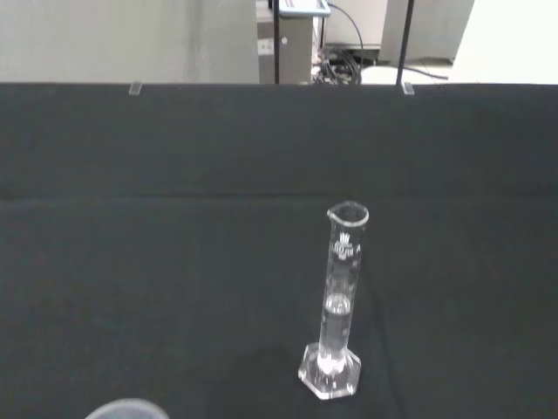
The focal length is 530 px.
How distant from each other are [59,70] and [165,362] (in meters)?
1.266

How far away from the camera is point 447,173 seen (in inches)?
31.18

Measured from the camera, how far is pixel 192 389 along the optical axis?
0.502 m

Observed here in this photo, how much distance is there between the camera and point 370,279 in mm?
619

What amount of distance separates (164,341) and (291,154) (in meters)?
0.377

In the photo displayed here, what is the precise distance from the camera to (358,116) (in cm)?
91.5

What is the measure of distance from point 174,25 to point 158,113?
0.761 metres

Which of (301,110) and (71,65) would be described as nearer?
(301,110)

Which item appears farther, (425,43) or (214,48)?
(425,43)

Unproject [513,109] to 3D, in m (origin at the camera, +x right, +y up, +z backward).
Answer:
(0.410, 0.178, -0.947)

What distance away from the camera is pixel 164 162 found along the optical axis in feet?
2.594

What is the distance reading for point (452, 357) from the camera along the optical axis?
0.539m

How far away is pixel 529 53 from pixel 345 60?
1359 millimetres

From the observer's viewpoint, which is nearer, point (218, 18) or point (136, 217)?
point (136, 217)

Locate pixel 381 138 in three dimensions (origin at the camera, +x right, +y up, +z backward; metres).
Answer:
(0.162, 0.117, -0.863)

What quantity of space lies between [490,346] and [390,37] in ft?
6.751

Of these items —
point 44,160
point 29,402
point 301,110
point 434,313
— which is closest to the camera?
point 29,402

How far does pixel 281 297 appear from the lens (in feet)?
1.946

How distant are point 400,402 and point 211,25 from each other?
1362 mm

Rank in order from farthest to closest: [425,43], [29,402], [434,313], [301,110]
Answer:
[425,43] → [301,110] → [434,313] → [29,402]

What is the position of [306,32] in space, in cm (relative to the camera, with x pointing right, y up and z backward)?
(10.0, 70.8, -212.9)

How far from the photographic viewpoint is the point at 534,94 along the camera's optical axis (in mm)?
995

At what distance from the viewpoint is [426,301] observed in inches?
23.43
